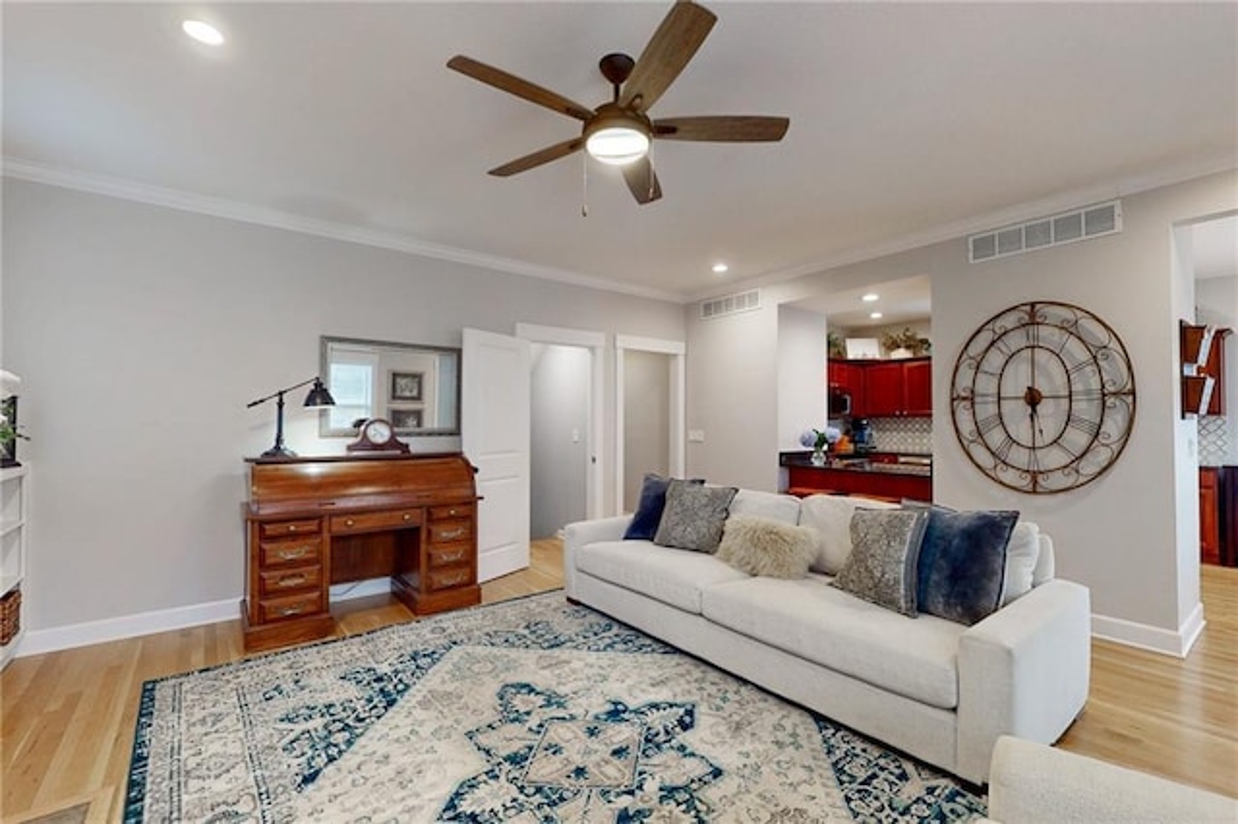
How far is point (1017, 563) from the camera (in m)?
2.436
